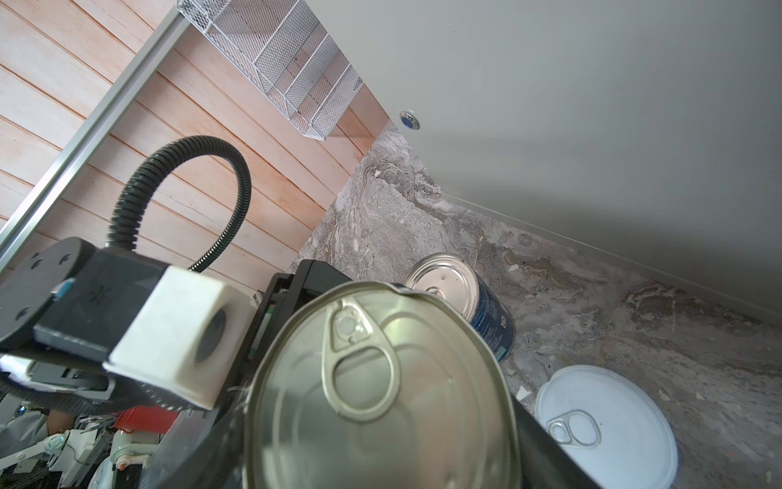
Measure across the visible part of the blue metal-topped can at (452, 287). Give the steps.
True span ≈ 12.6 cm
Edges: (419, 261), (514, 337)
Apparent span = √((514 - 419)² + (337 - 261)²) = 122 px
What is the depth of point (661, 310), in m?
0.239
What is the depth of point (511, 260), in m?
0.343
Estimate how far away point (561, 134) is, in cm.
18.8
